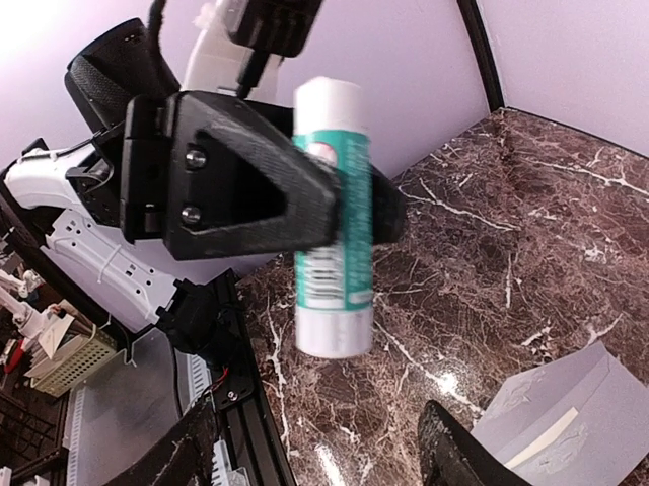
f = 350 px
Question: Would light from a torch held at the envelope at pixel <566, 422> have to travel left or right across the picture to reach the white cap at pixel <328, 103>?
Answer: left

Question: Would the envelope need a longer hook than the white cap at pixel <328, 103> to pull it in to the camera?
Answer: yes

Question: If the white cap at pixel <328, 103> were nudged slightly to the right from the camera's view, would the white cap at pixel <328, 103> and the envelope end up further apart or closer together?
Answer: closer together

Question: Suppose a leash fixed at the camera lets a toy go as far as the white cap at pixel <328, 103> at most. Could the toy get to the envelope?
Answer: no

